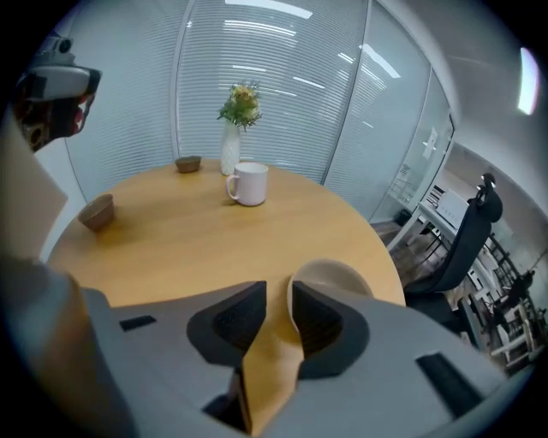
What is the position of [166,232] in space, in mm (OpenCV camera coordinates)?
(-226, 28, 213)

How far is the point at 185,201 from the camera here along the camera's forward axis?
0.303 metres

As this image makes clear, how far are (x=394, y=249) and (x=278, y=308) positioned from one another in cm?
203.0

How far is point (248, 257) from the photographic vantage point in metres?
0.211

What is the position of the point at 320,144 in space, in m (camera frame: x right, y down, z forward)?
(0.313, -0.547, 0.849)

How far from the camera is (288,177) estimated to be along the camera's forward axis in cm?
56.6

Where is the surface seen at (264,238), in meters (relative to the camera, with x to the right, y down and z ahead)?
(-0.028, 0.040, 0.254)

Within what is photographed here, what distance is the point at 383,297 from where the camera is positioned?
0.582 ft

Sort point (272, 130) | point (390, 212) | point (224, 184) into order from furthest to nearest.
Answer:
point (390, 212) > point (272, 130) > point (224, 184)

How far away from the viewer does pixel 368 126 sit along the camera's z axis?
2.604 feet

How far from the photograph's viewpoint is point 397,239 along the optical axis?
39.83 inches

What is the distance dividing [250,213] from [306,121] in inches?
31.21

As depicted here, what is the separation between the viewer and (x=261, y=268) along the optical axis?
0.655 ft

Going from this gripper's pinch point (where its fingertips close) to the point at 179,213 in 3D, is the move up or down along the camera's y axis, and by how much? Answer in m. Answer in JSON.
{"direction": "up", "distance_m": 0.065}

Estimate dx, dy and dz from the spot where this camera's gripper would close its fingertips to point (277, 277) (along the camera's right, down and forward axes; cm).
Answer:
(0.7, 4.0, 8.5)

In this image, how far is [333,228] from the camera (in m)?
0.317

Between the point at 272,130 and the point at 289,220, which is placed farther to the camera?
the point at 272,130

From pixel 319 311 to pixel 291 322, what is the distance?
0.107m

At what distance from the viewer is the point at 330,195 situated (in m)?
0.488

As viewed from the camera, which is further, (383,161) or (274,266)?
(383,161)

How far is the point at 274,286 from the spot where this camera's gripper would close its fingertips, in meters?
0.087

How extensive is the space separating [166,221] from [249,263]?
21.6 centimetres

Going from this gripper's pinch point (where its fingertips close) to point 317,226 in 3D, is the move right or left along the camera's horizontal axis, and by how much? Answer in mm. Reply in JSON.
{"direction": "right", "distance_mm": 105}

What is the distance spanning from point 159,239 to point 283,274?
24.4 cm

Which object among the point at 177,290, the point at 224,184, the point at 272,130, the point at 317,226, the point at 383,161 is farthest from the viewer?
the point at 383,161

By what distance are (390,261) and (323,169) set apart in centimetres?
90.9

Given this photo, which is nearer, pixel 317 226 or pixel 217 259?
pixel 217 259
